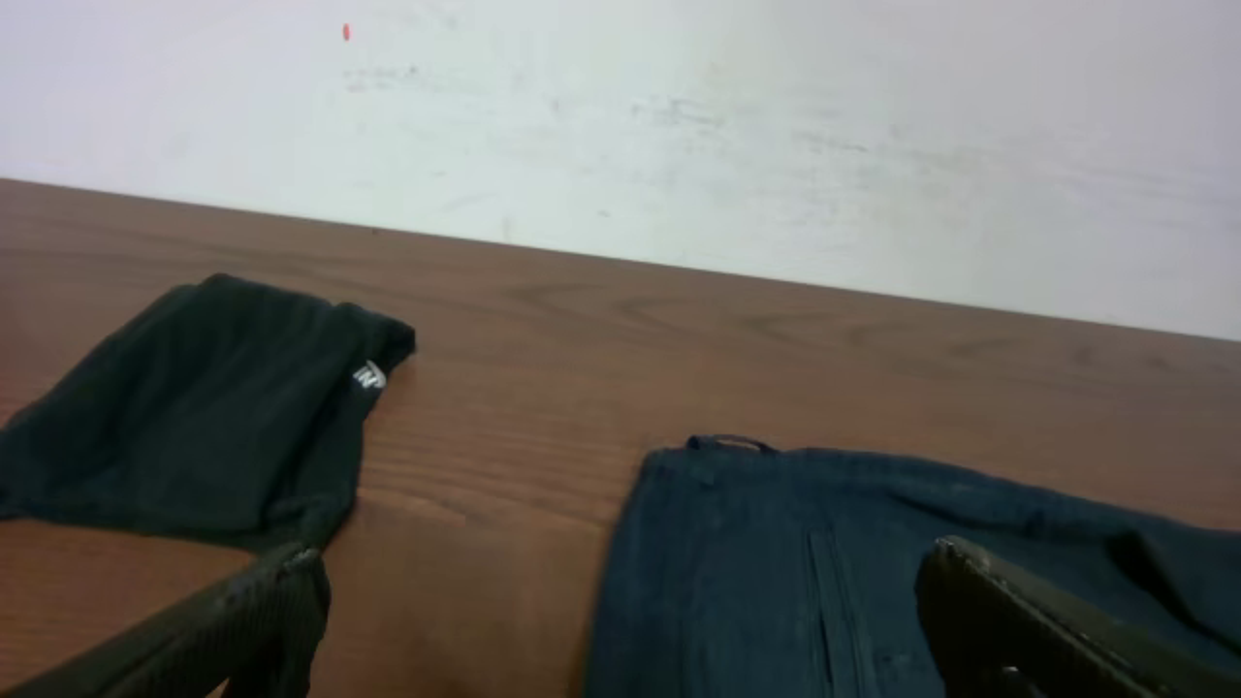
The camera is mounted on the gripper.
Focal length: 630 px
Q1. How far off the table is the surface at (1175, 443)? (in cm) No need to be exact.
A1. 0

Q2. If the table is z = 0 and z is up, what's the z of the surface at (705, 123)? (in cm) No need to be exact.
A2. 14

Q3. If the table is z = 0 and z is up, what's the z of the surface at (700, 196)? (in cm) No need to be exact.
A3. 7

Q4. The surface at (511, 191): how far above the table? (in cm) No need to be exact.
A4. 5

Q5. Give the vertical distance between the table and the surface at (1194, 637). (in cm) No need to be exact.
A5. 0

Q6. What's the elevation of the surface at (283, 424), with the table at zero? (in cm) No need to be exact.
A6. 2

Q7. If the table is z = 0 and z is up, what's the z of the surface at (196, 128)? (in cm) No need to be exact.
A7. 7

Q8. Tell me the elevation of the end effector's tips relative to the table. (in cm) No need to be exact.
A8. 17

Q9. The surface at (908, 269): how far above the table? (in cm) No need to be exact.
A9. 3

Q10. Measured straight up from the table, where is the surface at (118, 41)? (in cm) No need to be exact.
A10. 13

